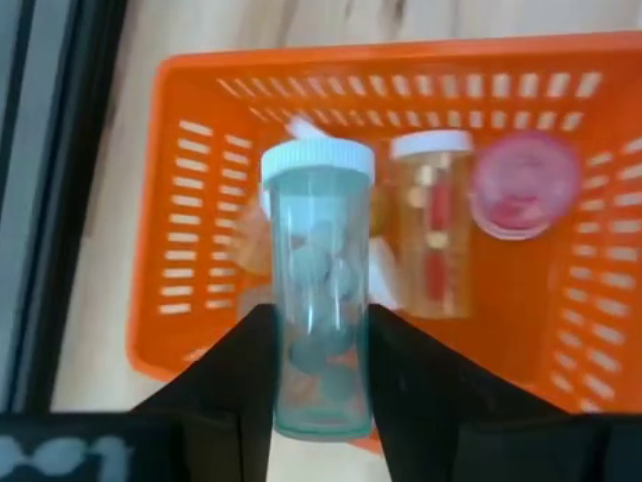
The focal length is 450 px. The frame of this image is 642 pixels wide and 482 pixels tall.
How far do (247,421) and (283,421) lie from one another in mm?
31

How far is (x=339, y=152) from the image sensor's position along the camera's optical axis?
9.7cm

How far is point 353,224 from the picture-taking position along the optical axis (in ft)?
0.32

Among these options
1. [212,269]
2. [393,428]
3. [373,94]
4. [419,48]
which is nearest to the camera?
[393,428]

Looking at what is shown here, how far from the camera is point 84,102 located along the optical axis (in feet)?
0.74

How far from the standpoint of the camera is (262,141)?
19.2 centimetres

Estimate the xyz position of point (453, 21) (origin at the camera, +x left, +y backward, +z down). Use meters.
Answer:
(-0.049, -0.174, -0.082)

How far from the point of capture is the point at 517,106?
138 millimetres

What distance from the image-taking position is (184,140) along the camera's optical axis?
16.2 centimetres

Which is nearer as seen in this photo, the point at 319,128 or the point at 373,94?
the point at 373,94

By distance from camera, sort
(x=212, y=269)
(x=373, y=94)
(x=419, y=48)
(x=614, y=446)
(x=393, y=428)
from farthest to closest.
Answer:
(x=212, y=269) → (x=373, y=94) → (x=419, y=48) → (x=393, y=428) → (x=614, y=446)

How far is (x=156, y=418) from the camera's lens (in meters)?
0.04

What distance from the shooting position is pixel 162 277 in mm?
160

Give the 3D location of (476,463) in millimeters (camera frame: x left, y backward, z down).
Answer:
(-19, -57, 27)

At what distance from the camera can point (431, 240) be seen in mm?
160

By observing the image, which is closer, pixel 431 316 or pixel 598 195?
pixel 598 195

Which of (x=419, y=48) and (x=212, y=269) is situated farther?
(x=212, y=269)

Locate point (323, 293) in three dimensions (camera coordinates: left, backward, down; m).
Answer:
(0.000, -0.095, 0.011)

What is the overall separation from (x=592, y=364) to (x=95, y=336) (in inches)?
8.88

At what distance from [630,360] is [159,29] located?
0.23 meters

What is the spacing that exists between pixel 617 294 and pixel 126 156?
217mm

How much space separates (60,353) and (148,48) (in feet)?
0.58

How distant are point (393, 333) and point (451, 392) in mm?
24
